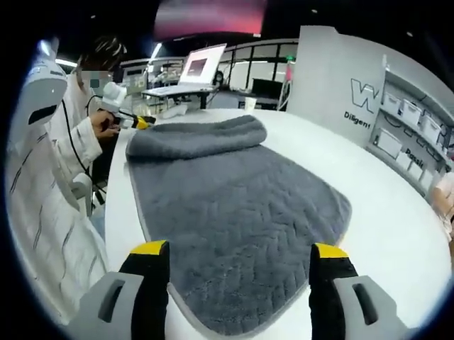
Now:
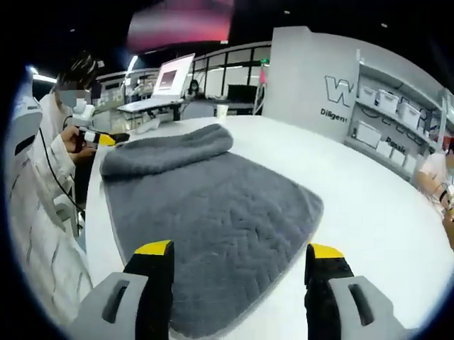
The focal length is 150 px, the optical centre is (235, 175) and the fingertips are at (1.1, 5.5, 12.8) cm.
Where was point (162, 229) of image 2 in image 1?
[197, 216]
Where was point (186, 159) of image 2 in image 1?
[219, 147]
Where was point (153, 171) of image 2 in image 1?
[184, 155]
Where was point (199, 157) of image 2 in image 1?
[233, 147]
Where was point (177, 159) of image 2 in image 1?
[209, 146]
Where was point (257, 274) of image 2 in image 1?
[296, 270]
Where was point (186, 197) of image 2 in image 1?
[222, 186]
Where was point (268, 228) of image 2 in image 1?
[305, 225]
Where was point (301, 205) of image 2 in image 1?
[333, 205]
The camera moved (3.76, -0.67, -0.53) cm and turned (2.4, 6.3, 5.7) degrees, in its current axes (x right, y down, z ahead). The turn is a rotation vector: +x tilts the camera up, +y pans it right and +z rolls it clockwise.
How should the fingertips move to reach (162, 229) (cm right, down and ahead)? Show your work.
Match in image 1: (197, 216)
Lens distortion: too large to triangulate
Estimated depth ≈ 17.8 cm
Right of the camera ≈ -10.0 cm
Down from the camera ≈ 7.3 cm
Offset = (right, down, depth) - fingertips = (-10.0, 7.3, 17.8) - (1.1, 5.5, 12.8) = (-11.1, 1.8, 5.0) cm
Between the fingers? no
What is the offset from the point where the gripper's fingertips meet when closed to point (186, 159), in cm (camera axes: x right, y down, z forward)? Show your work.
Match in image 1: (219, 147)
Lens distortion: too large to triangulate
Estimated depth ≈ 33.1 cm
Right of the camera ≈ -11.3 cm
Down from the camera ≈ -3.6 cm
Offset = (right, down, depth) - fingertips = (-11.3, -3.6, 33.1) - (1.1, 5.5, 12.8) = (-12.4, -9.1, 20.3) cm
Between the fingers? no
